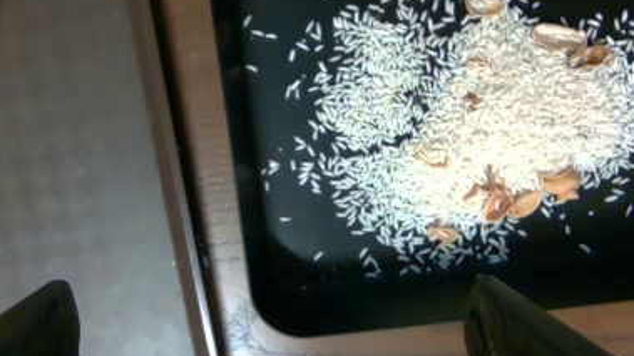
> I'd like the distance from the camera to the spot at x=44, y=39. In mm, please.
The z-distance from the camera to the spot at x=44, y=39 is 268 millimeters.
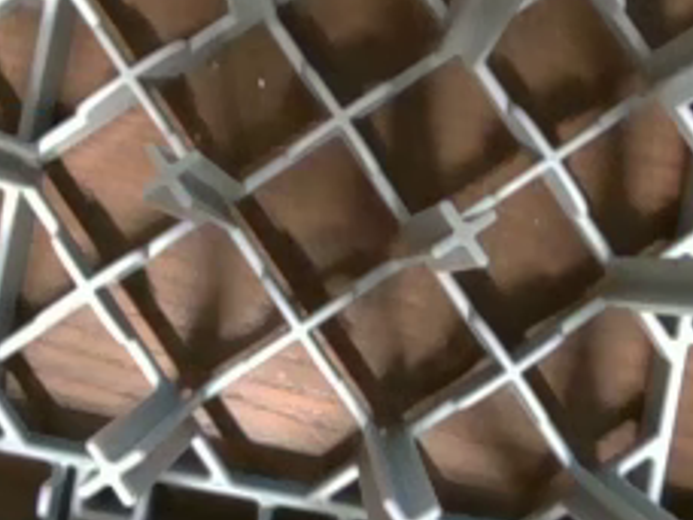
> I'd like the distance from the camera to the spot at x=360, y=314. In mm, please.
The z-distance from the camera to the spot at x=360, y=314 is 270 millimeters.
